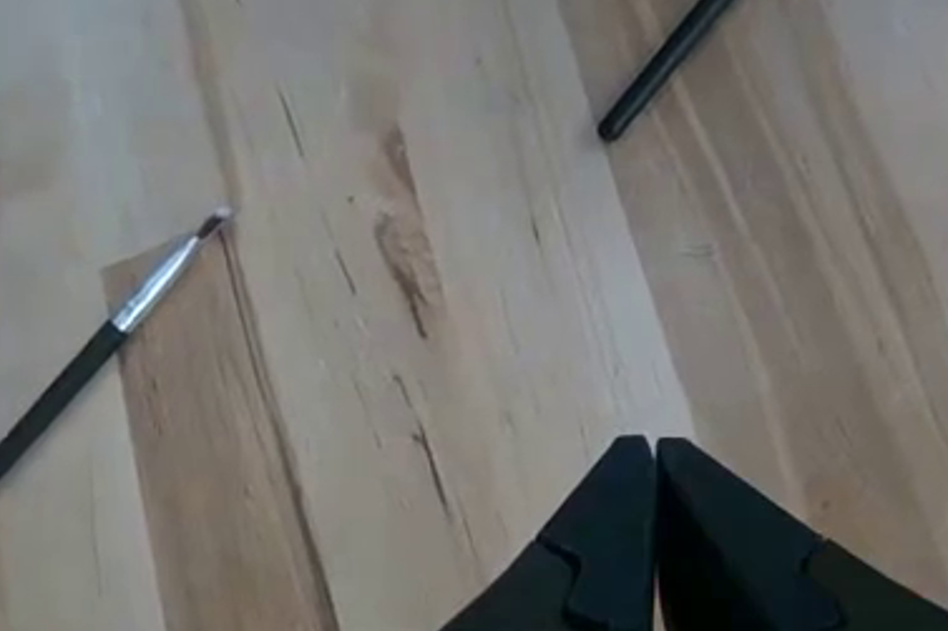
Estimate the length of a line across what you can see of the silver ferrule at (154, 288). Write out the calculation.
Physical span ≈ 2.9 cm
Edges: (120, 327), (198, 239)
Span in the image = √((198 − 120)² + (327 − 239)²) = 118 px
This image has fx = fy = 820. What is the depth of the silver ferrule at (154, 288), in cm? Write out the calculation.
Depth = focal length × physical span / span in the image = 820 × 2.9 / 118 = 20.2 cm
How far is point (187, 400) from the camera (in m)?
0.19
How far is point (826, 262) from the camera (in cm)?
16.3
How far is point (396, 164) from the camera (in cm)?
19.0
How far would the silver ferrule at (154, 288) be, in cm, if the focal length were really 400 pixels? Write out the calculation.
Depth = focal length × physical span / span in the image = 400 × 2.9 / 118 = 9.8 cm
